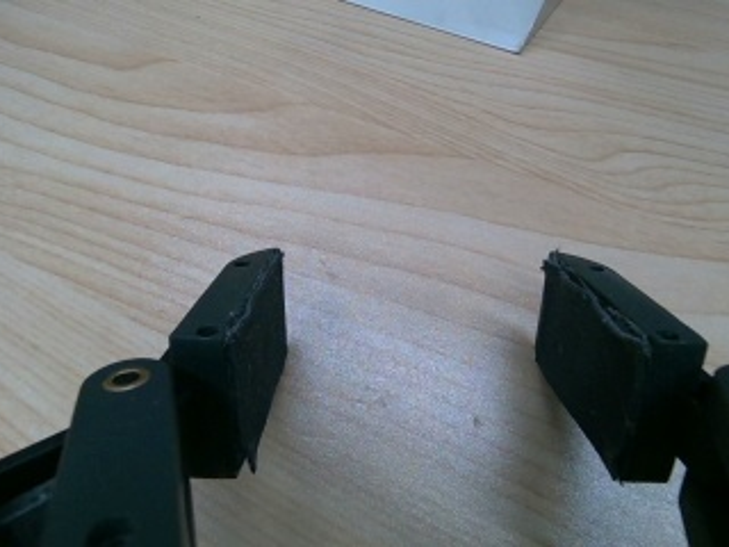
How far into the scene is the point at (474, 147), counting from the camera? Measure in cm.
The point at (474, 147) sits 14.5 centimeters from the camera.
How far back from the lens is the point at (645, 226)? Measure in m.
The camera is separated from the point at (645, 226) by 0.127 meters.
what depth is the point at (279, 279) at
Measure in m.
From the lens, the point at (279, 279) is about 0.091 meters away.
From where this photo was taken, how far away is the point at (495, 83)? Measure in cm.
The depth of the point at (495, 83) is 16.3 centimeters.
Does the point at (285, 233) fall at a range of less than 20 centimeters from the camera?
Yes.
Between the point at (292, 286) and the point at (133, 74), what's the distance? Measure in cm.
A string stretched from the point at (292, 286) to the point at (133, 74) would measure 10.5 centimeters.
